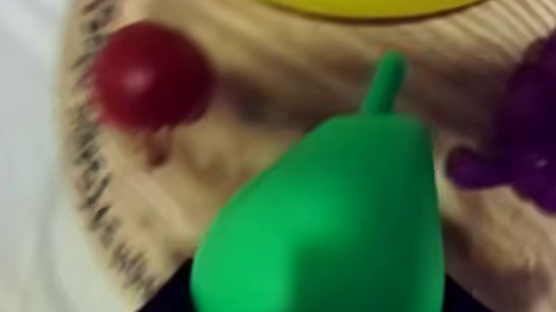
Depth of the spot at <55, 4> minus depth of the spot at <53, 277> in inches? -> -1.6 inches
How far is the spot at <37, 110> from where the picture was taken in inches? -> 10.6 inches
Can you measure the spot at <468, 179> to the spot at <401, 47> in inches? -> 2.4 inches
